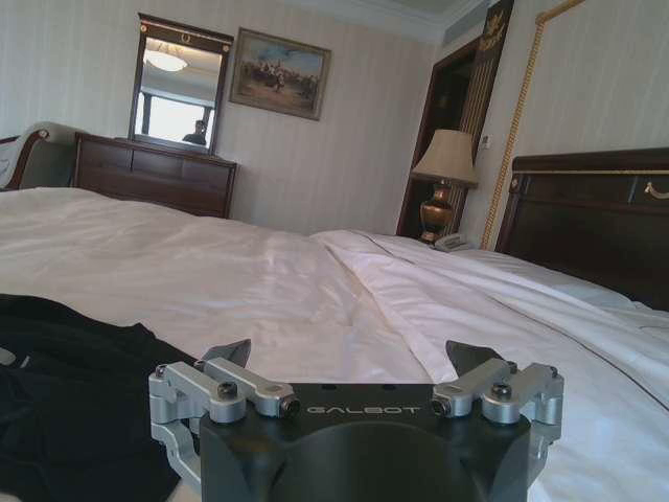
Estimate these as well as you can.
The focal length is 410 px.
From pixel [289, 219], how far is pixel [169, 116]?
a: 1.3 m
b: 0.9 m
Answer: a: 1.3 m
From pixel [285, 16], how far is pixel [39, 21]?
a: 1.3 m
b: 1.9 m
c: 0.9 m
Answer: b: 1.9 m
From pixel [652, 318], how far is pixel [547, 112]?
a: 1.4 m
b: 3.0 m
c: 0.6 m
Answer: a: 1.4 m
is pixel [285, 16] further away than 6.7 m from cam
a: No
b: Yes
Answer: a: No
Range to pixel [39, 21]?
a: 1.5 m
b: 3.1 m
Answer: b: 3.1 m
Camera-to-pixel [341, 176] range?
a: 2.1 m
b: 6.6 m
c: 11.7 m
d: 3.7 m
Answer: d: 3.7 m
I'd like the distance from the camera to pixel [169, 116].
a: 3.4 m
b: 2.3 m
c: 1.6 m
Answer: a: 3.4 m
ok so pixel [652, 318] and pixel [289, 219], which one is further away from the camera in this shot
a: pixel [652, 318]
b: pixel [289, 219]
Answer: b: pixel [289, 219]
